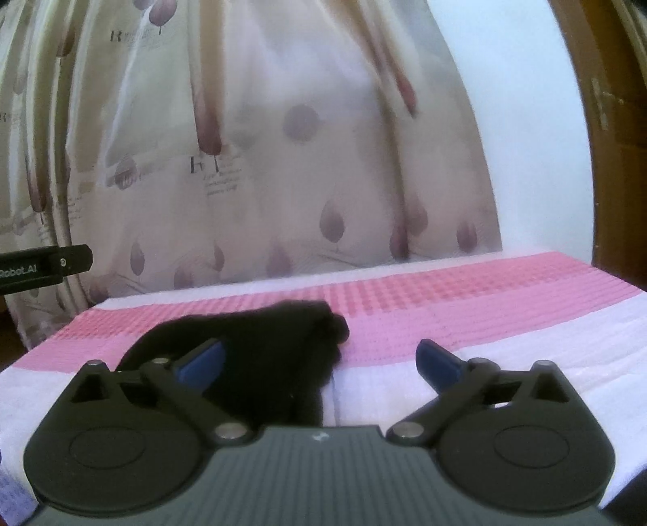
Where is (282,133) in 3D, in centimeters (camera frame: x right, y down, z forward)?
(-8.6, -29.7, 59.3)

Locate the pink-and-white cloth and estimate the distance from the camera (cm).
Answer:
(465,304), 42.0 cm

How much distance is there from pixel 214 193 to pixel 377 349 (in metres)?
0.464

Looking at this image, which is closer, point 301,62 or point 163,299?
point 301,62

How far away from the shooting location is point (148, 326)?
0.491 m

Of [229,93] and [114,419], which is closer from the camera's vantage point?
[114,419]

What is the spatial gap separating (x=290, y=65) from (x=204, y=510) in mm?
709

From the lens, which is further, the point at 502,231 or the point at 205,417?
the point at 502,231

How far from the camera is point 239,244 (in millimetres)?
650

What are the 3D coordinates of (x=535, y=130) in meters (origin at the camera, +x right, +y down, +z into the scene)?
(0.543, -0.362, 0.564)

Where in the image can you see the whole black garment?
(259,356)

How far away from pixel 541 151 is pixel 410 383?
703 millimetres

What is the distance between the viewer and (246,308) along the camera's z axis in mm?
535

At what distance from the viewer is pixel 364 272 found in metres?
0.632

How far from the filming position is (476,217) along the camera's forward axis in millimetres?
631

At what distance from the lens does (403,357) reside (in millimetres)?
322

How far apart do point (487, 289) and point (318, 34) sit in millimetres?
630

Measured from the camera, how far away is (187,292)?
2.155 feet

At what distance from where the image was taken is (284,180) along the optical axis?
2.051 ft
